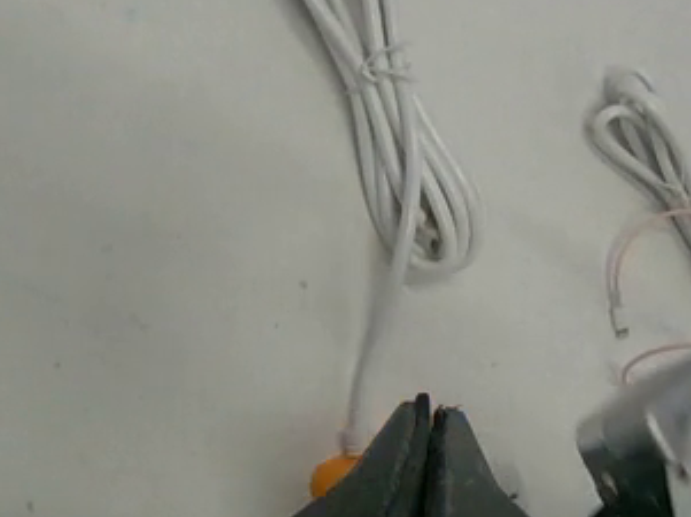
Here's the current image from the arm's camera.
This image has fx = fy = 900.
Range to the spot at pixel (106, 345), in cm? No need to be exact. Approximately 35 centimeters
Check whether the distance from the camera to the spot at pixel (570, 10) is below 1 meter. Yes
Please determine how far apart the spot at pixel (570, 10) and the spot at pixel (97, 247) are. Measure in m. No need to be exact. Approximately 0.33 meters
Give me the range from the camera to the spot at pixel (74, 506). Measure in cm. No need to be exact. Approximately 34 centimeters
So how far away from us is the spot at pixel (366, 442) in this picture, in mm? Approximately 418 millimeters
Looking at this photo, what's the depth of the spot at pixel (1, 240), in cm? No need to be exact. Approximately 34 centimeters
